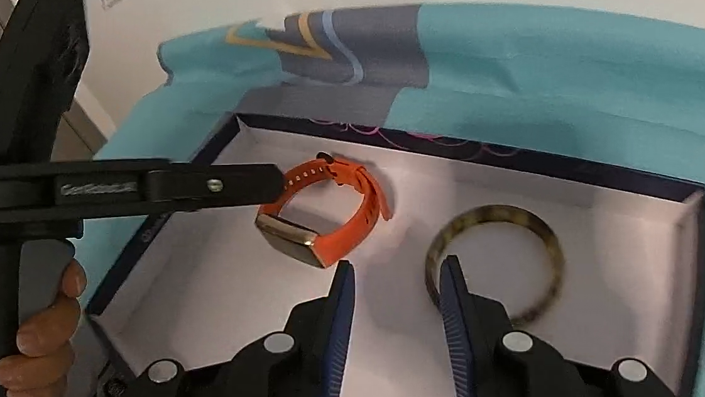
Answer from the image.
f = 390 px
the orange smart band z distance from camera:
18 centimeters.
